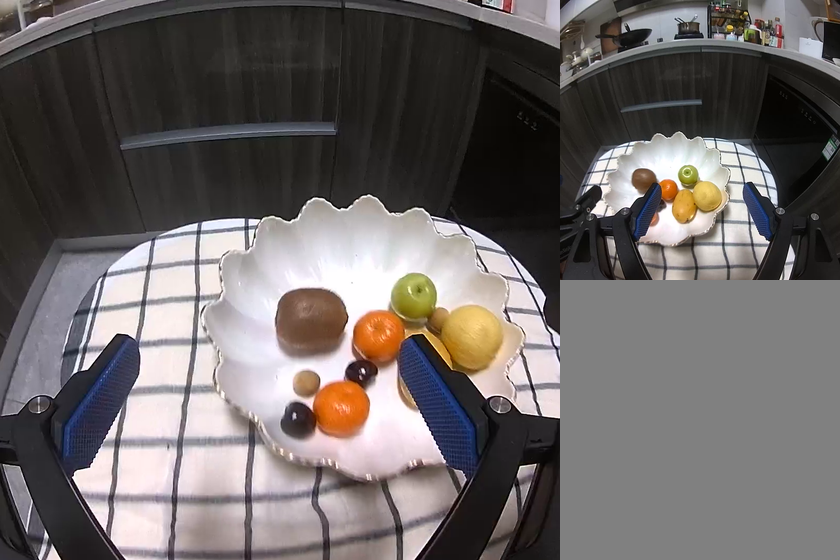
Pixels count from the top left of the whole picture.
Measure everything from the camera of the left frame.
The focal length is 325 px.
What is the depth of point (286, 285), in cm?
33.6
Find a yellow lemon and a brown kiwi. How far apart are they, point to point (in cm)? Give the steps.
Yellow lemon: at (471, 336), depth ≈ 22.7 cm
Brown kiwi: at (311, 320), depth ≈ 25.7 cm
Difference across the image ≈ 13.6 cm
Depth difference = 25.7 - 22.7 = 3.0 cm
Total distance = √(difference across the image² + depth difference²) = √(13.6² + 3.0²) = 13.9 cm
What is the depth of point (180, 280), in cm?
36.6
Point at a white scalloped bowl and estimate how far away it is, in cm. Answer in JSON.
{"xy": [325, 246], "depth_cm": 35.4}
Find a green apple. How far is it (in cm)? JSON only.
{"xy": [414, 296], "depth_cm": 28.1}
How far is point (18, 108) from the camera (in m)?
0.661
